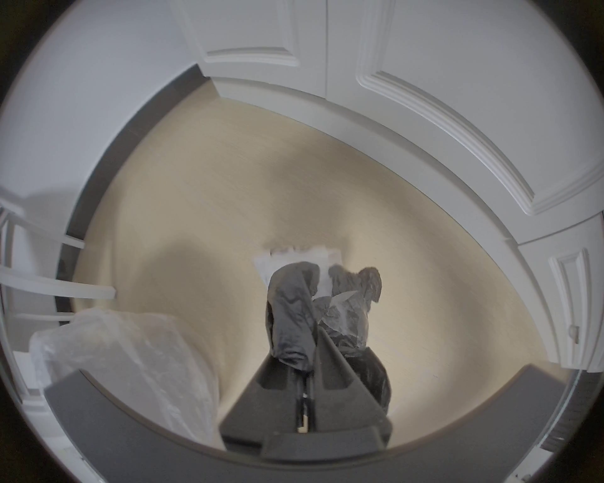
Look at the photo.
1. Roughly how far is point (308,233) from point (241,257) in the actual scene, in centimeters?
Approximately 11.2 centimeters.
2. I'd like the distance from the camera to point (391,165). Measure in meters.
Approximately 0.254 meters.
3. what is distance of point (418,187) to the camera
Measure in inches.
Approximately 9.7 inches.
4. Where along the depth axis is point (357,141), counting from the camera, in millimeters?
Approximately 259 millimeters.
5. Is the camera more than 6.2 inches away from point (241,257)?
Yes.
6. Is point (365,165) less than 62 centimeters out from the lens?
Yes.
